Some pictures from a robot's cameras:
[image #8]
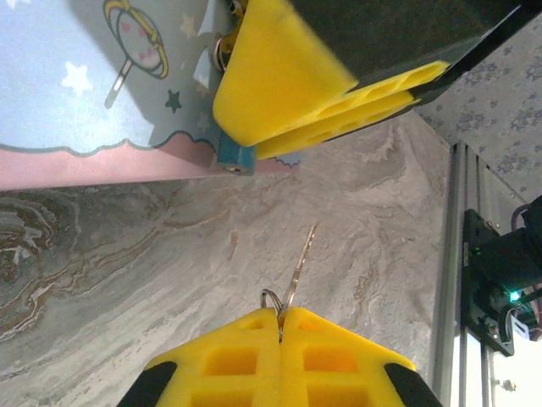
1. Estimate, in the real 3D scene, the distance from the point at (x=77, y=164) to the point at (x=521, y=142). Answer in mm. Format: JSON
{"answer_mm": 721}
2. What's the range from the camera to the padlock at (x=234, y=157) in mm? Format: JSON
{"answer_mm": 99}
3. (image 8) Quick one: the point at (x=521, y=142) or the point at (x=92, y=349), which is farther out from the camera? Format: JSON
{"answer": "point at (x=521, y=142)"}
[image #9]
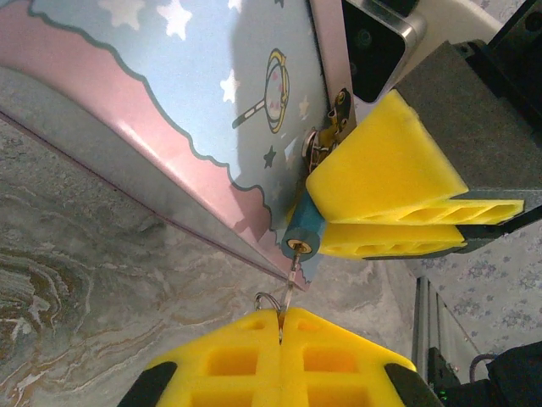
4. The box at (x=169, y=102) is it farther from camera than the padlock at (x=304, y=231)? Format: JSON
{"answer": false}
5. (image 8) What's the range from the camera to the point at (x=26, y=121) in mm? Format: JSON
{"answer_mm": 66}
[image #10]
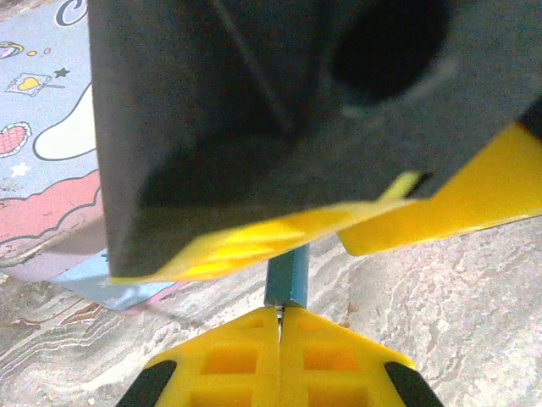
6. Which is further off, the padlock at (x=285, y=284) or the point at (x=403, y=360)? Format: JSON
{"answer": "padlock at (x=285, y=284)"}
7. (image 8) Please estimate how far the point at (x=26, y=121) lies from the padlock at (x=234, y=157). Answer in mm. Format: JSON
{"answer_mm": 50}
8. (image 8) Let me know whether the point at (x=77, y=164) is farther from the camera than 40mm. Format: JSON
{"answer": true}
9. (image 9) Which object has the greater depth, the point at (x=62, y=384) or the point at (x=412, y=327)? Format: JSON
{"answer": "point at (x=412, y=327)"}
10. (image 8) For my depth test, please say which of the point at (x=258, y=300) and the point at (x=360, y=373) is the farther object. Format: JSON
{"answer": "point at (x=258, y=300)"}
